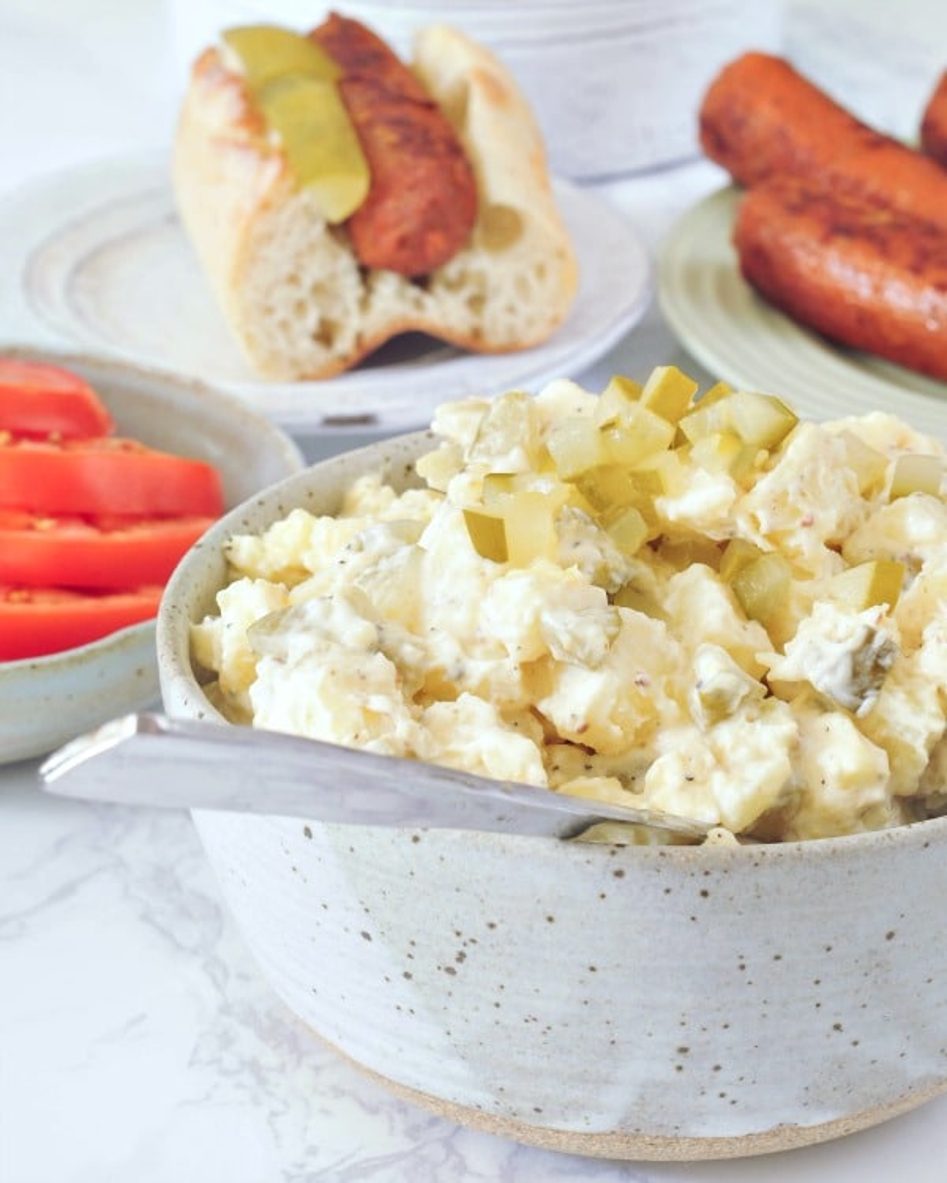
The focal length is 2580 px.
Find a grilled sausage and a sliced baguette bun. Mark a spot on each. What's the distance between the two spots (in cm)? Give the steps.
Grilled sausage: pixel (401, 158), depth: about 66.7 cm
Sliced baguette bun: pixel (316, 259), depth: about 67.6 cm
Gap across the image: about 3.4 cm
Depth gap = 67.6 - 66.7 = 0.9 cm
Distance = sqrt(gap across the image^2 + depth gap^2) = sqrt(3.4^2 + 0.9^2) = 3.5 cm
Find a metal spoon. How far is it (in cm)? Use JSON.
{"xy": [310, 779], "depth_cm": 40.4}
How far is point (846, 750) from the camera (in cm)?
43.3
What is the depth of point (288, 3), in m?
0.795
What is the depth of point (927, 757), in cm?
44.0
